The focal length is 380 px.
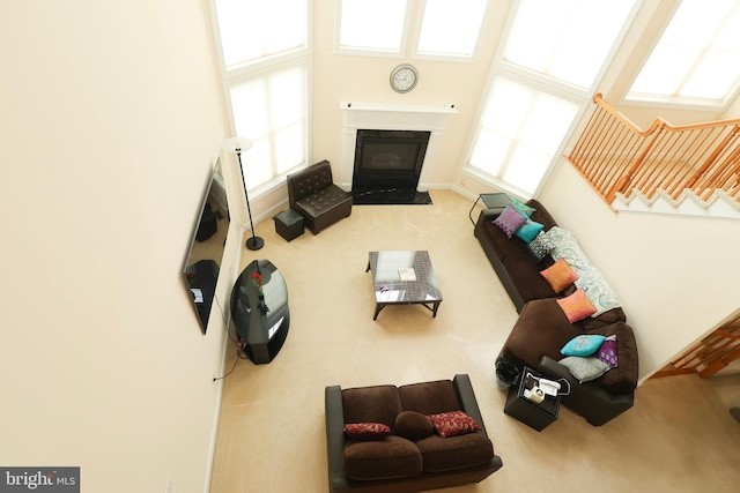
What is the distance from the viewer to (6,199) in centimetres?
119

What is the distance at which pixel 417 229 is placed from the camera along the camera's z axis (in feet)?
21.0

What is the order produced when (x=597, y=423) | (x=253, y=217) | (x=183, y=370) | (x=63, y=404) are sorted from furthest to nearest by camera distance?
(x=253, y=217)
(x=597, y=423)
(x=183, y=370)
(x=63, y=404)

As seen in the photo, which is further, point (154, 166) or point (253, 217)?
point (253, 217)

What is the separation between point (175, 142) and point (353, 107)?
3.35 meters

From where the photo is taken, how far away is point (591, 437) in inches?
164

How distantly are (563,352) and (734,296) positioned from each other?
161 centimetres

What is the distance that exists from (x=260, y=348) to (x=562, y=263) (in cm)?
402

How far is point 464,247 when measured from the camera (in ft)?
20.3

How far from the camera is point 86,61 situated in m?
1.70

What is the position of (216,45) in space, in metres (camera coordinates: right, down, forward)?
(-1.63, -2.14, 4.06)

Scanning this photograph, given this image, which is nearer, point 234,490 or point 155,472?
point 155,472

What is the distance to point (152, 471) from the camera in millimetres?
2232

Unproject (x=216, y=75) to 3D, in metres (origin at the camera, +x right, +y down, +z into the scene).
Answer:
(-1.71, -1.91, 4.27)

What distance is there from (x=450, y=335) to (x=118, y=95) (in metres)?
4.27

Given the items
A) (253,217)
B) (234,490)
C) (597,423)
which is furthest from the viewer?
(253,217)

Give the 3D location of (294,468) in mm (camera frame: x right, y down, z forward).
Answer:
(-725, 2126, 3656)

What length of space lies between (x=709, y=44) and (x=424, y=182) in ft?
14.1

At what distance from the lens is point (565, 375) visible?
4.02 meters

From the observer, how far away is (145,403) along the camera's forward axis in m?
2.16

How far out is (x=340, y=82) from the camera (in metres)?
5.55

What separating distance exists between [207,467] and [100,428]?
219 cm

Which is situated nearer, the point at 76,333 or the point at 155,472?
the point at 76,333
